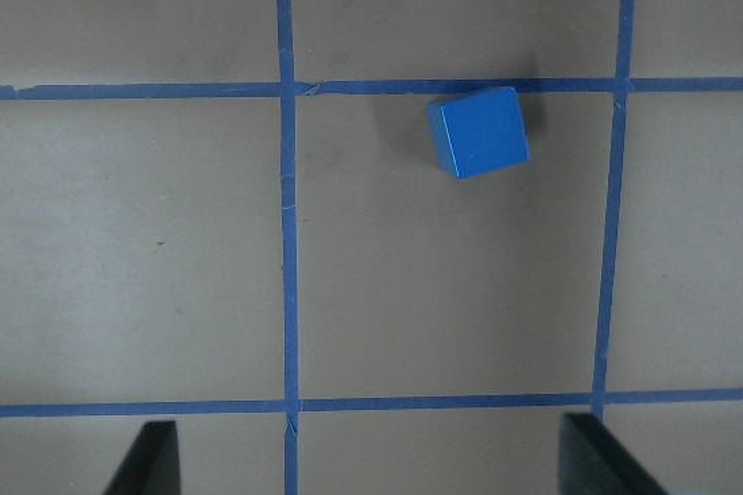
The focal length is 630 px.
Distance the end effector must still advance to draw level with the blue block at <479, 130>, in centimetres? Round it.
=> 25
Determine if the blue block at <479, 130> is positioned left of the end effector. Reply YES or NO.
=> NO
